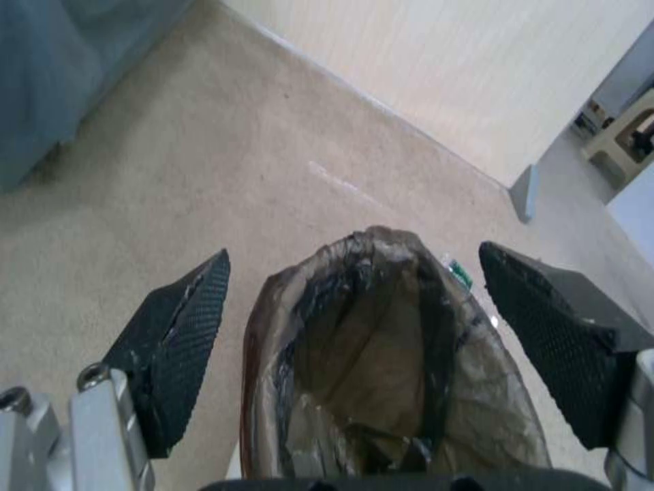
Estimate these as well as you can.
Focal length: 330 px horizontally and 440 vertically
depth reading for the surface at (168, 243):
51.8 centimeters.
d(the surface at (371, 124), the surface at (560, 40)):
58.8 centimeters.
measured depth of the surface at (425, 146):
114.8 centimeters.
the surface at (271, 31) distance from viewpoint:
105.5 centimeters.
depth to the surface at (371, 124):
104.2 centimeters.
